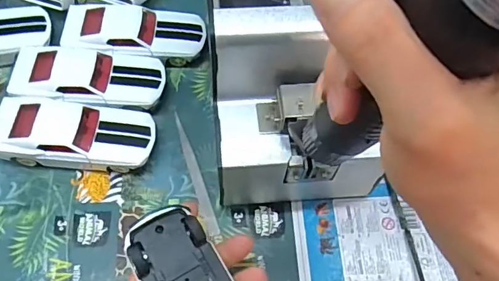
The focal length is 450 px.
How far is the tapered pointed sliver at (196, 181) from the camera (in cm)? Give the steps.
Edge pixels: (174, 112), (214, 236)
True span ≈ 11.0 cm
Span in the image = sqrt((214 - 174)^2 + (236 - 112)^2) = 130 px
Distance = focal length * true span / span in the image = 450 * 11.0 / 130 = 38.1 cm
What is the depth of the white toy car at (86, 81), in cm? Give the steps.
Edge pixels: (12, 68), (165, 85)
True span ≈ 13.6 cm
Span in the image = sqrt((165 - 12)^2 + (85 - 68)^2) = 154 px
Distance = focal length * true span / span in the image = 450 * 13.6 / 154 = 39.7 cm
